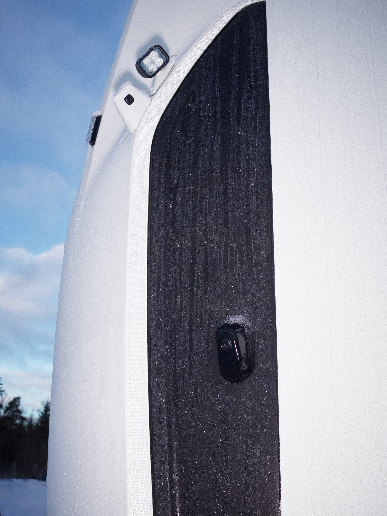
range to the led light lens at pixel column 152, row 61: 1.19 meters
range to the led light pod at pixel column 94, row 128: 1.36 meters
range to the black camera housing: 0.99 meters
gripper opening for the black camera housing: 0.07 meters
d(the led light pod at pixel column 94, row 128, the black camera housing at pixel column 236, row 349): 0.73 meters
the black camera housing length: 0.13 meters
